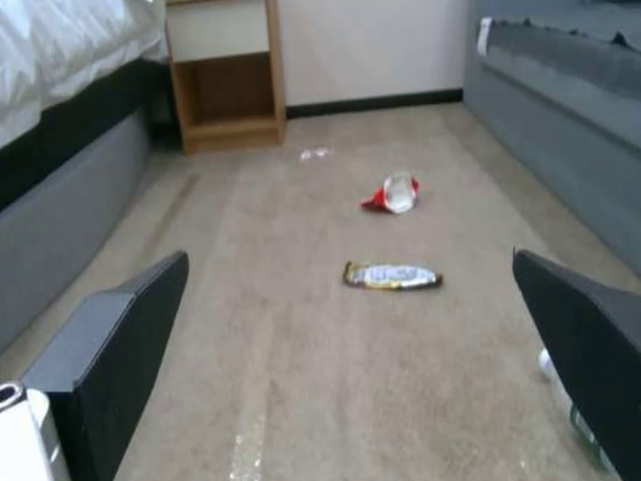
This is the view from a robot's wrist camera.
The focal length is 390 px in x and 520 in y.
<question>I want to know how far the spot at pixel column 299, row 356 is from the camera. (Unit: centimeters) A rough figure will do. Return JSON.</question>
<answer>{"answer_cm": 69}</answer>
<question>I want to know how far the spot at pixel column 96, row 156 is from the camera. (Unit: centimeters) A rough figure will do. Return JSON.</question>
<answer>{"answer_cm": 108}</answer>
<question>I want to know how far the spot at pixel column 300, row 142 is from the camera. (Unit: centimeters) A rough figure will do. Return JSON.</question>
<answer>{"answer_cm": 163}</answer>
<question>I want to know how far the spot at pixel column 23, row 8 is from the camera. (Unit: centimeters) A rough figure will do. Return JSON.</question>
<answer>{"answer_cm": 79}</answer>
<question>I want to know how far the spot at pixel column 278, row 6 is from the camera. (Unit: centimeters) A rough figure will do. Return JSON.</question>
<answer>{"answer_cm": 174}</answer>
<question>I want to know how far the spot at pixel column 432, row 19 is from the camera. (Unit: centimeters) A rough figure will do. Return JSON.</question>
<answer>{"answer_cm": 177}</answer>
